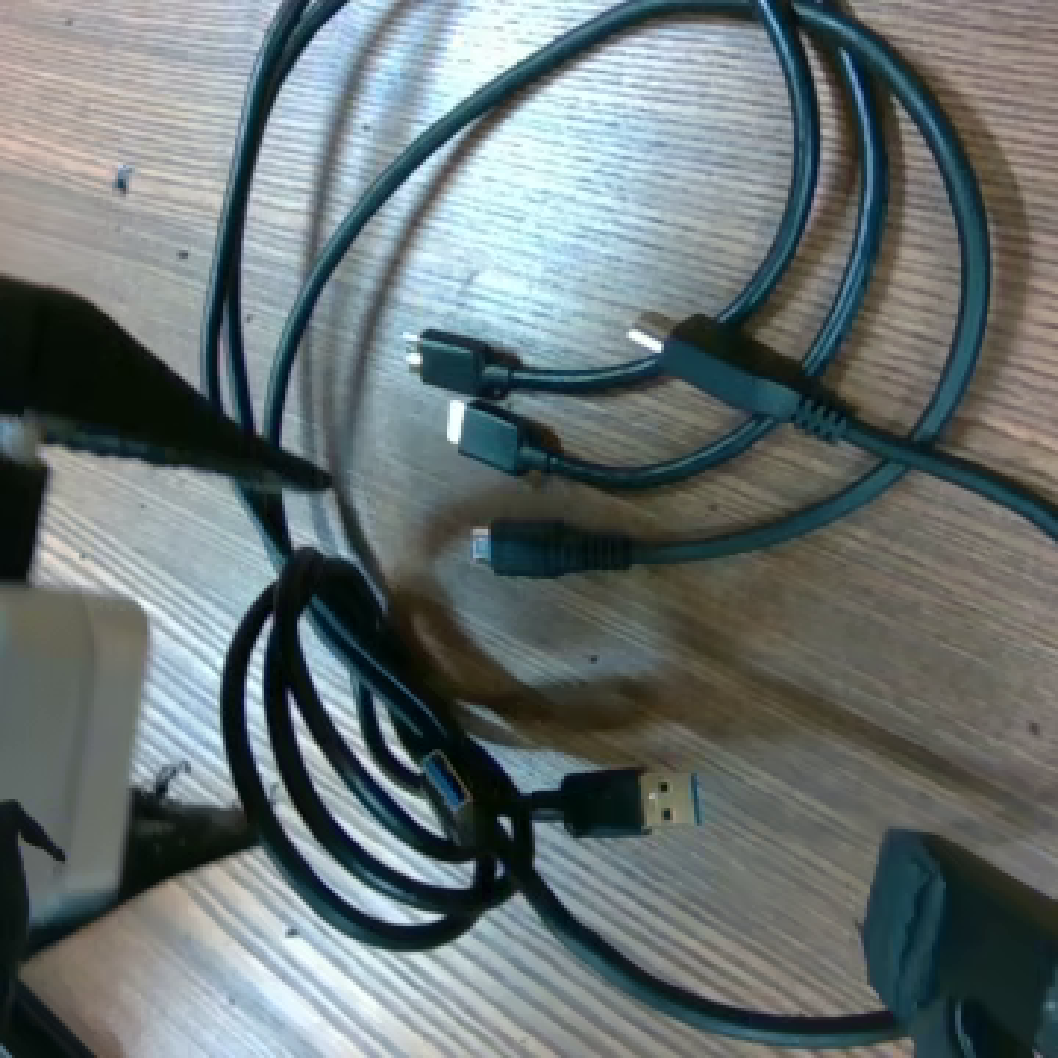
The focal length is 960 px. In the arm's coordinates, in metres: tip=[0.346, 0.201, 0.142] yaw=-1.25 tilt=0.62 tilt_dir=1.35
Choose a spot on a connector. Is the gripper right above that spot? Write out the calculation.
Connector: pixel (524, 548)
Going straight down, the gripper lands at: (799, 609)
Gap right in the picture: about -0.069 m
Gap up in the picture: about 0.009 m
Picture right, in the arm's axes = (cos(yaw), sin(yaw)) = (cos(-1.25), sin(-1.25)) = (0.315, -0.949)
Picture up, in the arm's axes = (-sin(yaw), cos(yaw)) = (0.949, 0.315)
Move = gap right * picture right + gap up * picture up = -0.069 * (0.315, -0.949) + 0.009 * (0.949, 0.315) = (-0.013, 0.068) m
Target = tip + move = (0.346, 0.201) + (-0.013, 0.068) = (0.333, 0.269) m
Distance to move = sqrt((-0.013)^2 + 0.068^2) = 0.069 m
Lined up (within 0.02 m)? 0.069 >= 0.02, so no
